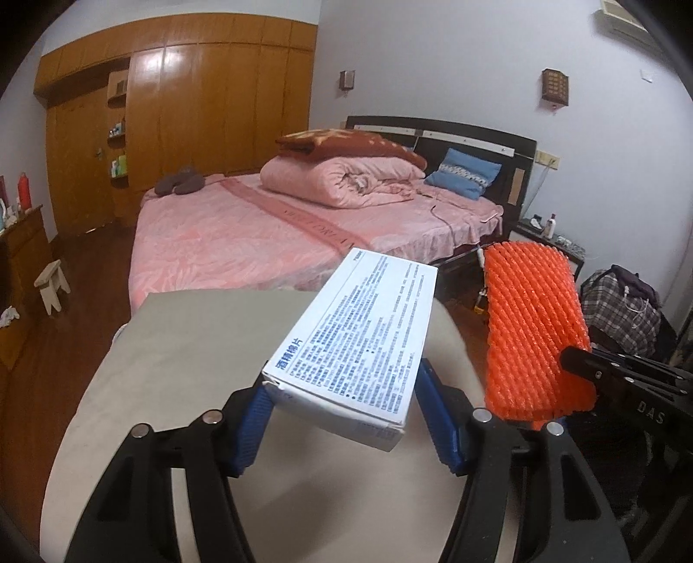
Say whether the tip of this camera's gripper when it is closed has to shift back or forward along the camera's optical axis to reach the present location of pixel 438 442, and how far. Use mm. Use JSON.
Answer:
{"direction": "back", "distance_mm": 52}

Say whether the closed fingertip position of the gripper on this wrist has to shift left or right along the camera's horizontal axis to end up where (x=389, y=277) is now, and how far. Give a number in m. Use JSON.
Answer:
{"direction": "right", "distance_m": 0.024}

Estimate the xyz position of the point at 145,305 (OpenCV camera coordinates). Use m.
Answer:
(-0.373, 0.018, 0.392)

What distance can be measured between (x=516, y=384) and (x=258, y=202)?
122.7cm

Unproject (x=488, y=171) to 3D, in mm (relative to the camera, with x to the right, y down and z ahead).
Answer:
(930, -812, 1422)

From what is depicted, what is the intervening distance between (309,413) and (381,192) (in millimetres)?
1244

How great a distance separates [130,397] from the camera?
9.37 inches

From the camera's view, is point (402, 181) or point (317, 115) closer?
point (402, 181)

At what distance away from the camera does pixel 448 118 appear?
1.618 meters

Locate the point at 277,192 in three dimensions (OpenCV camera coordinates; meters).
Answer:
(-0.369, -0.553, 1.315)

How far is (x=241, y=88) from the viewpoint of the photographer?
85.33 inches

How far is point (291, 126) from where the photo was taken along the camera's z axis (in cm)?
282.8

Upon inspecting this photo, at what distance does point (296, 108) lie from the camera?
2.716 m

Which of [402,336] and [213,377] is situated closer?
[402,336]

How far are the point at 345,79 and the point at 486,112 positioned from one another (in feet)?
5.260

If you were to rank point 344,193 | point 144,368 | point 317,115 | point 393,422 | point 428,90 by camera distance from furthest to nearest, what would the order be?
point 317,115
point 428,90
point 344,193
point 144,368
point 393,422

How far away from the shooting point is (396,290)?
5.41 inches

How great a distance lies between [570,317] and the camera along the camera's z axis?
0.151 meters

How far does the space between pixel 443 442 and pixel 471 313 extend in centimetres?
140.0

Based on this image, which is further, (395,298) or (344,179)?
(344,179)

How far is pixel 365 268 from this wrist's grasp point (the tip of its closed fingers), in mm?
55

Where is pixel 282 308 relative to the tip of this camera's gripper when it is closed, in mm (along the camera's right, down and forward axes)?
(-104, -13, 294)

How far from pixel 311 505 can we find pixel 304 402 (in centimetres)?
17.9

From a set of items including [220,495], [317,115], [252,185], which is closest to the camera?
[220,495]

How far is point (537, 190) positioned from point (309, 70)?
9.924 feet

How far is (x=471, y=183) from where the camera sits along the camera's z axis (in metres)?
1.445

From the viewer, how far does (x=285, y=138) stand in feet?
3.686
